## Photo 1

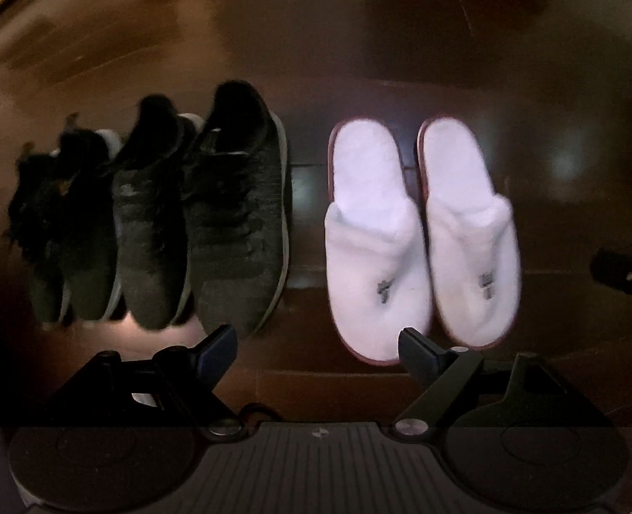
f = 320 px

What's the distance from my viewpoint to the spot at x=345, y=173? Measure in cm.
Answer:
34.5
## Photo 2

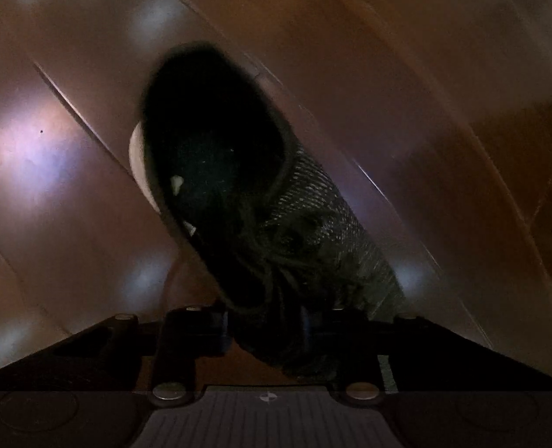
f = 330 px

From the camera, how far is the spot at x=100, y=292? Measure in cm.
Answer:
16.8
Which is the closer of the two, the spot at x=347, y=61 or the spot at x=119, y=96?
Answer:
spot at x=119, y=96
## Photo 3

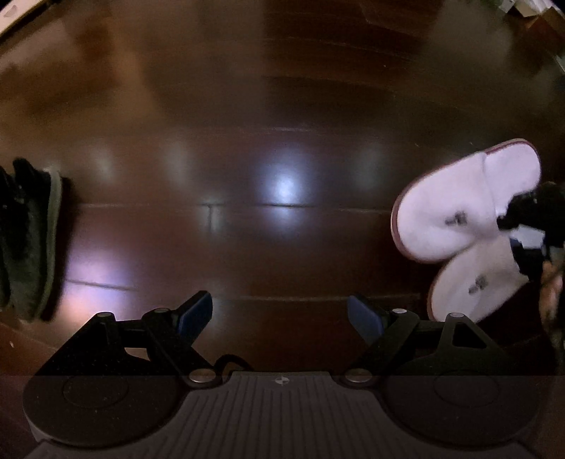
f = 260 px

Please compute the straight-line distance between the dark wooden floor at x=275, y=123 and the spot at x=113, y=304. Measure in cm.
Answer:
34.4
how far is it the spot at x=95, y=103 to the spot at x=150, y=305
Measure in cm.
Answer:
39.1
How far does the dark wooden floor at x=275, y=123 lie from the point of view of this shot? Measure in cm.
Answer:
35.9
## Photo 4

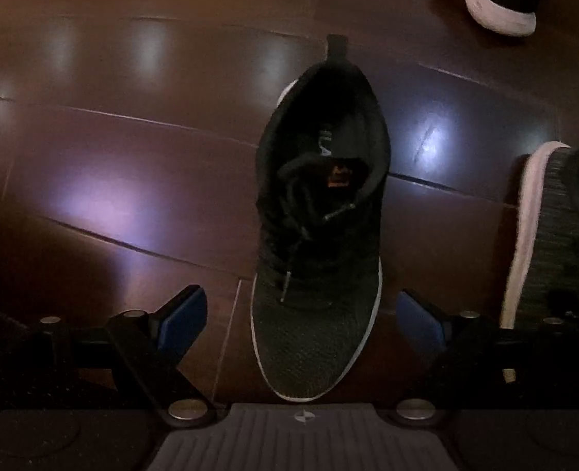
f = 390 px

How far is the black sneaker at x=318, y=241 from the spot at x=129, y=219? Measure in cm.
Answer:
18.6
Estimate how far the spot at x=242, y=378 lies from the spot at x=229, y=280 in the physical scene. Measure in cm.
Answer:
8.8
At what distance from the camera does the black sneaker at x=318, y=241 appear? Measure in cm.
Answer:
25.3
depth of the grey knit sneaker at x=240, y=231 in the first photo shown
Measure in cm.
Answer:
30.6
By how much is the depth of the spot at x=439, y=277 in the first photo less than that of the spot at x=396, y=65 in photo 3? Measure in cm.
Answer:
8.5
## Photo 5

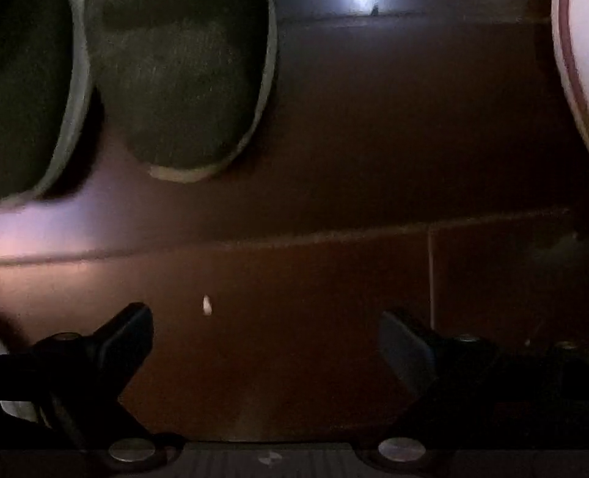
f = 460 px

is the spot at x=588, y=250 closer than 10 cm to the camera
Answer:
No.
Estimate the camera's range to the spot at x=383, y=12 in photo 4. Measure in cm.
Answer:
33.1
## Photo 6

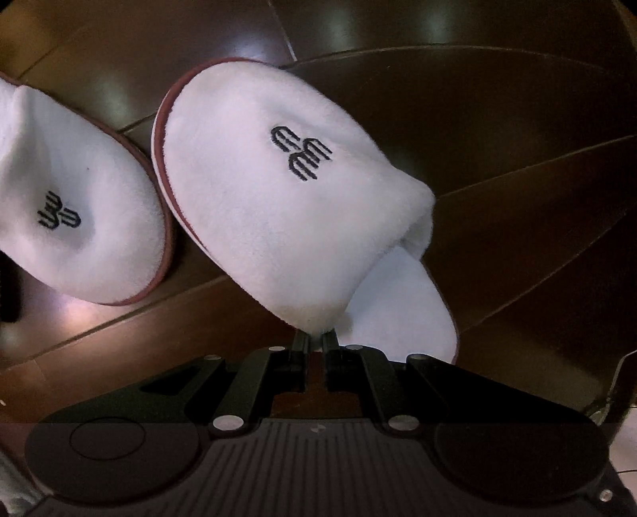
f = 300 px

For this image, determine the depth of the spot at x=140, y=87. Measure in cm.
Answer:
13.0
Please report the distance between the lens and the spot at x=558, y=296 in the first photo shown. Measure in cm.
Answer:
33.7
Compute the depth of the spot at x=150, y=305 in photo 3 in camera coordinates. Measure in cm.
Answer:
30.2
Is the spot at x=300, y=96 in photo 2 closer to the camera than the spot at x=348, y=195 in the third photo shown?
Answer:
Yes.
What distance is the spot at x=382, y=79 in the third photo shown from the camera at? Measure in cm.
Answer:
39.1
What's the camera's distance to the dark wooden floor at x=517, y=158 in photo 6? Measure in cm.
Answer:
19.2
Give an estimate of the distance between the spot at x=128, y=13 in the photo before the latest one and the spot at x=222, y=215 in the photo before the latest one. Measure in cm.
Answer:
11.7
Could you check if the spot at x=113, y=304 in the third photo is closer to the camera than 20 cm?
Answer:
No.
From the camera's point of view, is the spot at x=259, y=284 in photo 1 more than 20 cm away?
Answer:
Yes.
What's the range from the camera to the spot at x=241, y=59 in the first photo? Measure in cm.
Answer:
38.7
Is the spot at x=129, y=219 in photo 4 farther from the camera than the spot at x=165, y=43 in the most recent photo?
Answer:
Yes.
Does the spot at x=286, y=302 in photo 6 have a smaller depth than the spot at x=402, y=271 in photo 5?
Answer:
Yes.
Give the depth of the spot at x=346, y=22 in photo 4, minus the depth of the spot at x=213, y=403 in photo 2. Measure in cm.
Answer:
27.3
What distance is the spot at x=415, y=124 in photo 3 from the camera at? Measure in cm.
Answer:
37.9
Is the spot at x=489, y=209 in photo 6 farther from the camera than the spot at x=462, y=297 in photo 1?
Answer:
No.
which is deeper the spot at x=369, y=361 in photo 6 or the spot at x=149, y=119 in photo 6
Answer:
spot at x=149, y=119 in photo 6
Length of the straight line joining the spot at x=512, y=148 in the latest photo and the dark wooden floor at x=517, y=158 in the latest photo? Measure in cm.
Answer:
1.0
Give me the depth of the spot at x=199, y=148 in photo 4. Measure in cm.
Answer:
33.4
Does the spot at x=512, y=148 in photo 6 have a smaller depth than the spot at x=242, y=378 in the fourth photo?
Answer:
Yes.
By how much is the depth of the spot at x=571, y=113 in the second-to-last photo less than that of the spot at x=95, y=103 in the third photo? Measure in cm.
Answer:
11.1
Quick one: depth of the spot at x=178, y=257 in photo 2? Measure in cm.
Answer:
17.8
